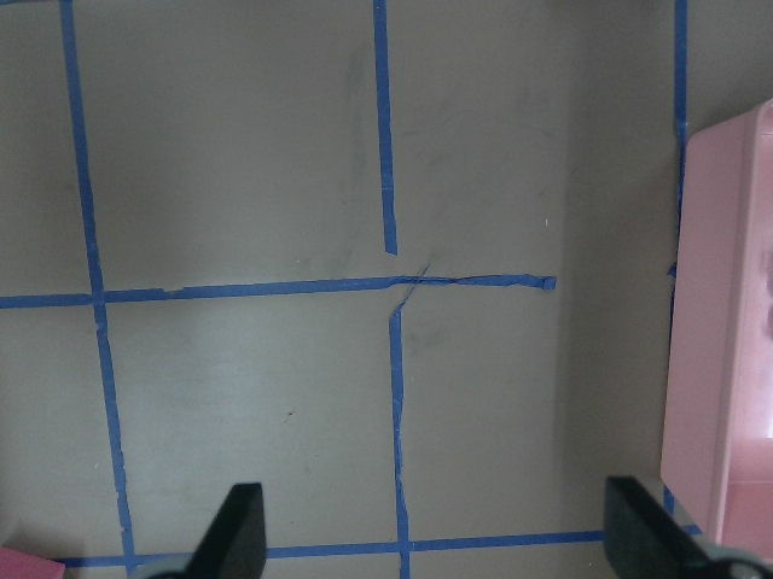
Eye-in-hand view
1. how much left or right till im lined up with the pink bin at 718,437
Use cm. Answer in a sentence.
Centering the tool tip on the pink bin at 718,437 calls for a sideways translation of 21.8 cm right.
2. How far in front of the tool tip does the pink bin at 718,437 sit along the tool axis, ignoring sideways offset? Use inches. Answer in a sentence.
Along the tool axis, the pink bin at 718,437 sits beyond the tool tip by 9.0 in.
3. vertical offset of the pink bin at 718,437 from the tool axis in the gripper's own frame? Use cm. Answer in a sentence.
The TCP, moving up or down in the tool frame to center on the pink bin at 718,437, needs to go 6.9 cm down.
